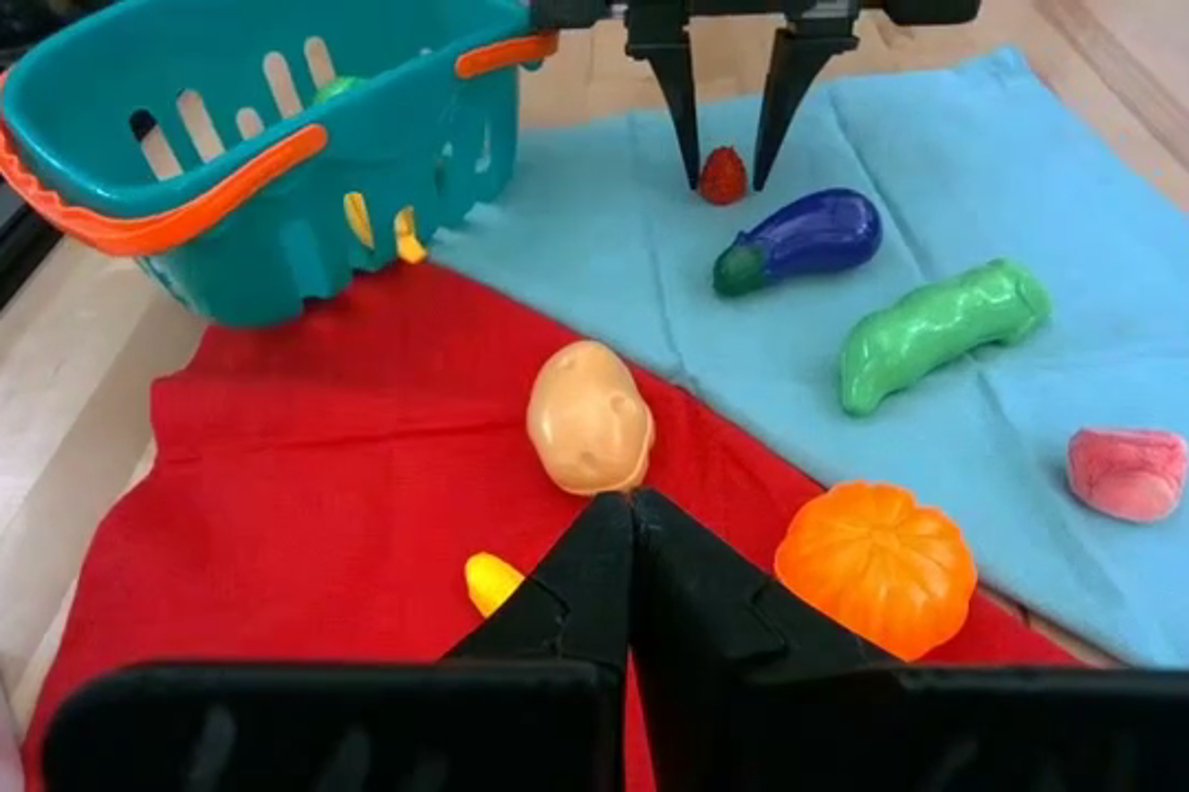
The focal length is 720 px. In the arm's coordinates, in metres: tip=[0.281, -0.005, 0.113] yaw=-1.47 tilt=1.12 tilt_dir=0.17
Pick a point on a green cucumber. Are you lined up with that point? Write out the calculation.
Green cucumber: pixel (941, 331)
Where the gripper would land if it went straight down: (663, 766)
Gap right in the image ≈ 0.112 m
Gap up in the image ≈ 0.131 m
Image right, in the arm's axes = (cos(yaw), sin(yaw)) = (cos(-1.47), sin(-1.47)) = (0.101, -0.995)
Image up, in the arm's axes = (-sin(yaw), cos(yaw)) = (0.995, 0.101)
Move = gap right · image right + gap up · image up = 0.112 · (0.101, -0.995) + 0.131 · (0.995, 0.101) = (0.142, -0.098) m
Goal = tip + move = (0.281, -0.005) + (0.142, -0.098) = (0.423, -0.103) m
Distance to move = √(0.142² + (-0.098)²) = 0.173 m
Lined up (within 0.02 m)? 0.173 ≥ 0.02, so no
